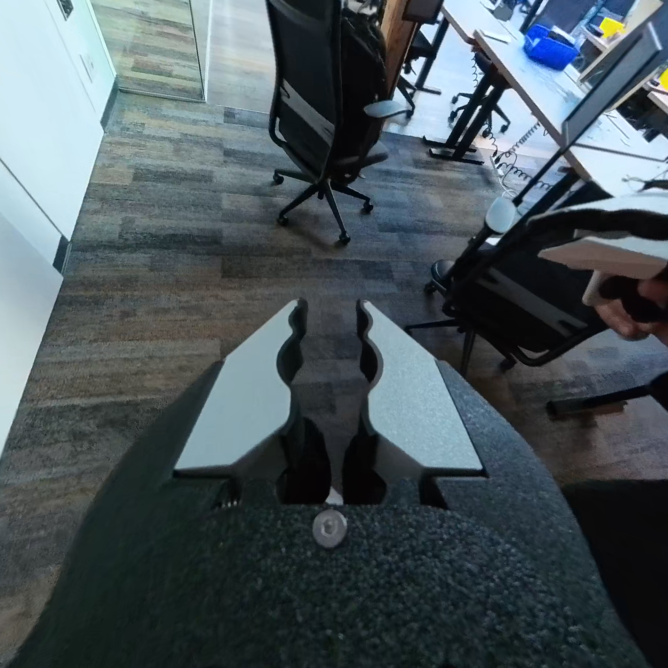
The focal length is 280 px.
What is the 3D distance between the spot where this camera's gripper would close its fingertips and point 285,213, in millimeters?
1693

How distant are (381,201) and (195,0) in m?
1.676

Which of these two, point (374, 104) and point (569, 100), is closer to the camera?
point (374, 104)

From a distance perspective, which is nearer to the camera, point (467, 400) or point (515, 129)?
point (467, 400)

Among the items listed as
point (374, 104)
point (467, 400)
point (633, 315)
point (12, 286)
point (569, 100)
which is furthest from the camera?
point (569, 100)

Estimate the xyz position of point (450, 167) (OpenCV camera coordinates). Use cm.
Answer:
(103.1, -147.5, 248.3)

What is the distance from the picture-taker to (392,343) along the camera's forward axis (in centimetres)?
10.4

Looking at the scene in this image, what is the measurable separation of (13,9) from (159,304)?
1.228m

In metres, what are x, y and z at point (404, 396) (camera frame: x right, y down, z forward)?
(0.020, 0.018, 0.082)

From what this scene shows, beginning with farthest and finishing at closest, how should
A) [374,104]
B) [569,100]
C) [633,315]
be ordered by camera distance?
[569,100], [374,104], [633,315]

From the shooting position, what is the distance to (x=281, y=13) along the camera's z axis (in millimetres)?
1041

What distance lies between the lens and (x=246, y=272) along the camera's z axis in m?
1.524

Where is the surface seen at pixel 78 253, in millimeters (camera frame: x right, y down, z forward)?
(-1238, -391, 1360)

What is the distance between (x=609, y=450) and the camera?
153.2 centimetres

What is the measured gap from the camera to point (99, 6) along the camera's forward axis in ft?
7.885

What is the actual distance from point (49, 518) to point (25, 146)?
4.605ft

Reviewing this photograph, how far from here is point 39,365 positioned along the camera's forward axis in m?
1.112

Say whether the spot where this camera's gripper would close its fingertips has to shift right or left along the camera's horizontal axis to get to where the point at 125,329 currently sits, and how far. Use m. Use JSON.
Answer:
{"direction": "left", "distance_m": 0.929}

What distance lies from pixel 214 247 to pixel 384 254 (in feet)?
3.374

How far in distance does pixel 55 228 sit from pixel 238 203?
88.4 cm

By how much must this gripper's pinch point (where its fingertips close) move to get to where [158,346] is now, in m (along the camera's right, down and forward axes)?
(-0.780, 0.069, 1.095)

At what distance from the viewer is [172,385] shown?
118.7 cm

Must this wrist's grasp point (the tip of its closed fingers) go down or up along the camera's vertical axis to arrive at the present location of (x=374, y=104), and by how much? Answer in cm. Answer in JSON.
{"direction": "up", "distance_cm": 97.5}

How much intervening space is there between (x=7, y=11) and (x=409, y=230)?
2057mm

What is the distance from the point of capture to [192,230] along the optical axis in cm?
157.2

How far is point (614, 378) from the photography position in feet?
5.865

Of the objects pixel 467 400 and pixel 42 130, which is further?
pixel 42 130
